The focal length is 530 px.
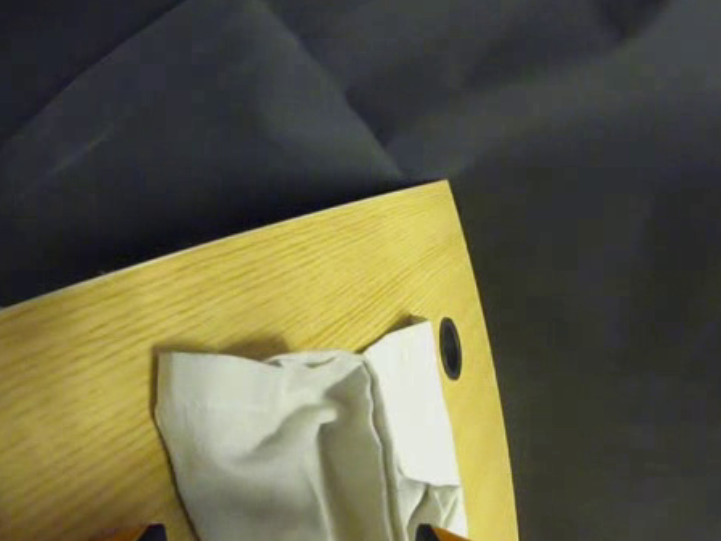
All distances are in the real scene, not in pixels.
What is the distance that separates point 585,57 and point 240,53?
0.29 meters

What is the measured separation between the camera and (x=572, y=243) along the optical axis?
43.0 centimetres

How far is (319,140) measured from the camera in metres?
0.47

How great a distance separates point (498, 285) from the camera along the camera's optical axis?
47.3 cm

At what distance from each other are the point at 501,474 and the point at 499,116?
39.1cm

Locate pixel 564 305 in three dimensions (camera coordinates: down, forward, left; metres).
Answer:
(0.032, 0.446, -0.187)

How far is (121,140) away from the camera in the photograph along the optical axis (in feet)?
1.38

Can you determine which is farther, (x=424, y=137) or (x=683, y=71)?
(x=424, y=137)

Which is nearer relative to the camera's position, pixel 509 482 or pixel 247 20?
pixel 247 20

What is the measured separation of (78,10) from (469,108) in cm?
34.1

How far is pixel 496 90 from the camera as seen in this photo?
409 millimetres

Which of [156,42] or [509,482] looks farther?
[509,482]

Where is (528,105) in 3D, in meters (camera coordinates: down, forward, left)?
(-0.162, 0.407, -0.146)

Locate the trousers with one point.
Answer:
(317,536)

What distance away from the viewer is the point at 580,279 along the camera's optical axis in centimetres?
43.4

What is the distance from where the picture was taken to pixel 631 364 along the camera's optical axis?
42.5cm

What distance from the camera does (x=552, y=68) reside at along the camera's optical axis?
381mm

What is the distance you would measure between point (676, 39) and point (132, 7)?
44.1cm
